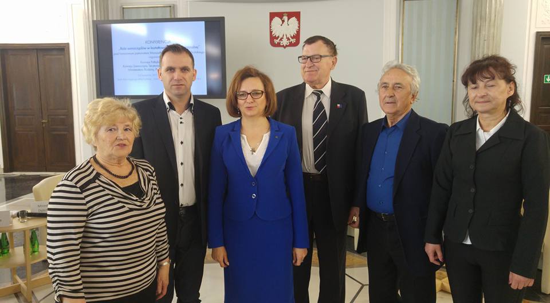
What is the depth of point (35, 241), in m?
3.450
